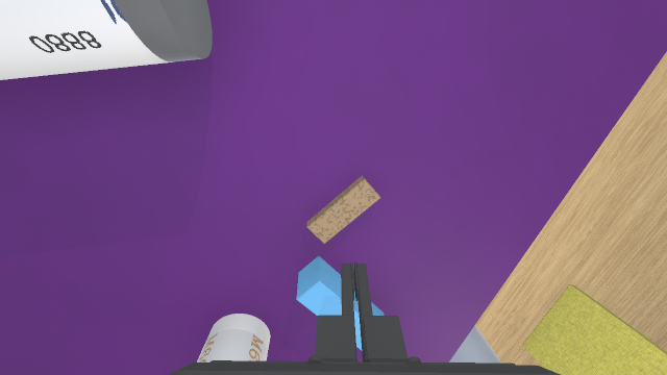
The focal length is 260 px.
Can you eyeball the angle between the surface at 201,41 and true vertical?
0°.
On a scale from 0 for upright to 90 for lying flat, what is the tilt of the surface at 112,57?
20°.
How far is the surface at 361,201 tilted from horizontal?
0°.
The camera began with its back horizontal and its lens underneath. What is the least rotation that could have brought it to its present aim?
19°.
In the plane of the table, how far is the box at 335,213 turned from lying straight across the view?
41°.
